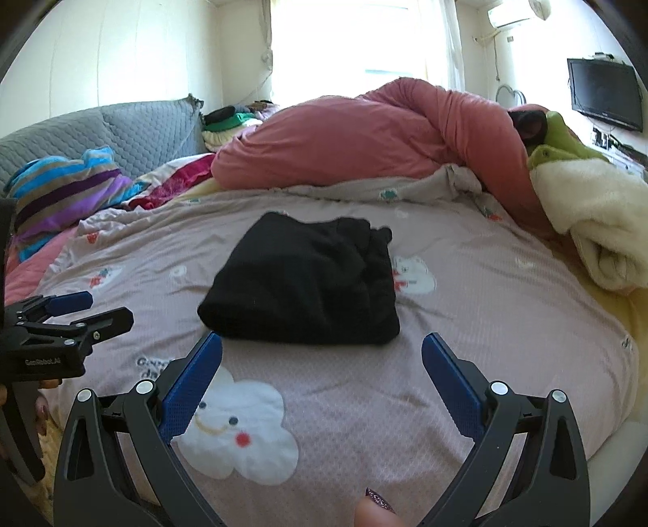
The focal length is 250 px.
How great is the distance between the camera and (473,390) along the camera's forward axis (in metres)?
0.065

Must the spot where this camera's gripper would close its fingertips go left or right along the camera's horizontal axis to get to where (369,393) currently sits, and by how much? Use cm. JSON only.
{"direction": "right", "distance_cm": 3.8}

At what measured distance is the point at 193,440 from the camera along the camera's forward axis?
14.1cm

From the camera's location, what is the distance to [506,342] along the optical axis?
0.198 meters

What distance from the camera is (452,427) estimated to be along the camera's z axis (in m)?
0.138

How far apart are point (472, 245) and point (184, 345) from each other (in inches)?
17.29

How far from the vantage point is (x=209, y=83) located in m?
2.035

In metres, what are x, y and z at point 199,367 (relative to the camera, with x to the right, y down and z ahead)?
(-0.050, 0.041, 0.086)

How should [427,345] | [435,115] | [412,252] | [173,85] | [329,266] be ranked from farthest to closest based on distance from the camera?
[173,85], [435,115], [412,252], [329,266], [427,345]

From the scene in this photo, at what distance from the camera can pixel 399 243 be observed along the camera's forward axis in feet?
1.302

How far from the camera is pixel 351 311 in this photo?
221 millimetres

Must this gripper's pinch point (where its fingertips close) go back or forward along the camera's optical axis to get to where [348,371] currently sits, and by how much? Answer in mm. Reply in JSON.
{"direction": "forward", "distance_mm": 74}

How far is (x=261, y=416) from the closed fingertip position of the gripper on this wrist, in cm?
10.1

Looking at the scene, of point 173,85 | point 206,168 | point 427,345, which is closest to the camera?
point 427,345

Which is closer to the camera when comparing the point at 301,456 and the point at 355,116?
the point at 301,456

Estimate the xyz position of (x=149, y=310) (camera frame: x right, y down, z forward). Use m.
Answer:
(-0.247, 0.063, 0.290)

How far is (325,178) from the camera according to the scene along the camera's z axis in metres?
0.597

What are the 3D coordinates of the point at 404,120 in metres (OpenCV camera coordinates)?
(0.207, -0.366, 0.521)

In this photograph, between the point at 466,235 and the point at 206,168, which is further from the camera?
the point at 206,168

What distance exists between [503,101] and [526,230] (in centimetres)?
293.1

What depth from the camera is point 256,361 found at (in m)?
0.219

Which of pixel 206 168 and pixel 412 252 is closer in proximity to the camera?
pixel 412 252

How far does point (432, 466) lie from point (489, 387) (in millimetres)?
116

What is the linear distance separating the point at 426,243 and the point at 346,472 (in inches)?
13.85

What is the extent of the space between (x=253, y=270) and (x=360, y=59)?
295.7 cm

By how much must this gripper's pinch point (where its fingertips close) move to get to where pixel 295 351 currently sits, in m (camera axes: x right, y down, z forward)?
(-0.027, 0.045, 0.100)

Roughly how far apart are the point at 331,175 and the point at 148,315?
1.639 feet
